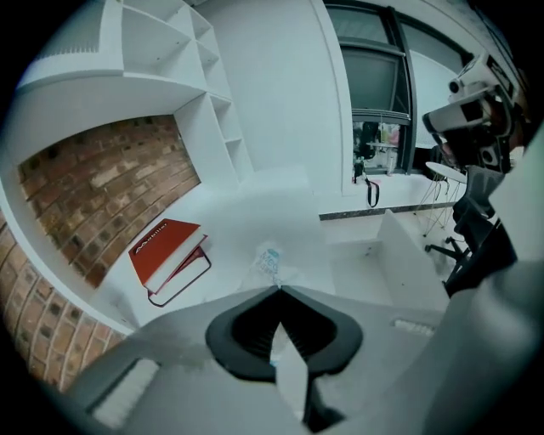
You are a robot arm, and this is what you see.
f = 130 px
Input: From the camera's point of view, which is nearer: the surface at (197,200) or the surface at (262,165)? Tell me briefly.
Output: Should be the surface at (197,200).
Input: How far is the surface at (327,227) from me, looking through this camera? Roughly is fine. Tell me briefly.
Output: Its depth is about 1374 millimetres.
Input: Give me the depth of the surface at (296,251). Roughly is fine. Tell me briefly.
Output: Roughly 255 millimetres from the viewpoint.
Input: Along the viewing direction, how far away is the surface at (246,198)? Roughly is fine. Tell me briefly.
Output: Roughly 529 millimetres from the viewpoint.
